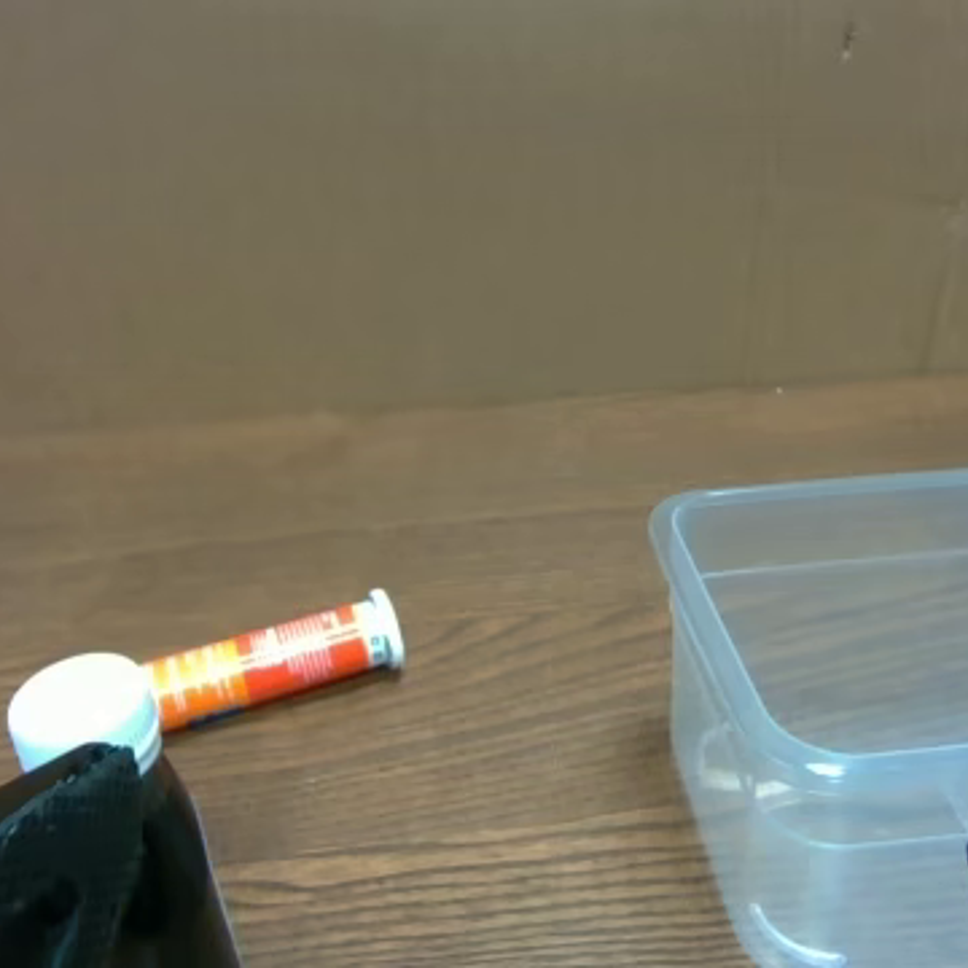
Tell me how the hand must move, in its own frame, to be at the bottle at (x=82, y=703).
Left: 10.6 cm, then down: 5.8 cm, then forward: 8.4 cm.
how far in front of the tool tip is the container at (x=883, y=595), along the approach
21.5 cm.
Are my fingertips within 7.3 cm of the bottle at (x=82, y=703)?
No.
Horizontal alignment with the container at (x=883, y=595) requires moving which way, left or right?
Right.
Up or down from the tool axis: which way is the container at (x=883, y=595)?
Down.
